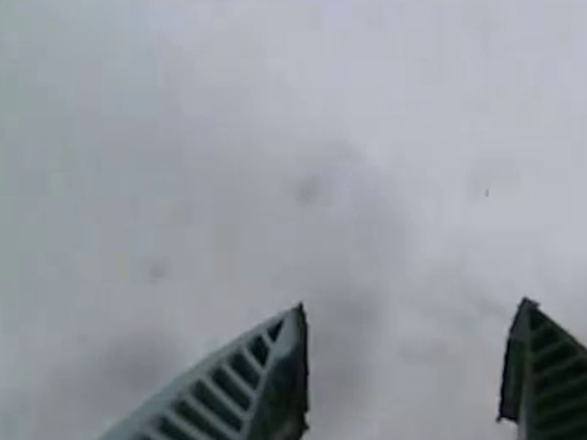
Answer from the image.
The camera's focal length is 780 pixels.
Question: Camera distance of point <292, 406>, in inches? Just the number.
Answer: 4.6

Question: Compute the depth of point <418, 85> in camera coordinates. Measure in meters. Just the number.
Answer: 0.150

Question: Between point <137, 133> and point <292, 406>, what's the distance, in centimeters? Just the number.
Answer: 6.2

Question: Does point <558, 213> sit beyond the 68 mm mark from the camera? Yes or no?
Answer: Yes

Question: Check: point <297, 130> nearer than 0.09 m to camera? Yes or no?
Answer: No

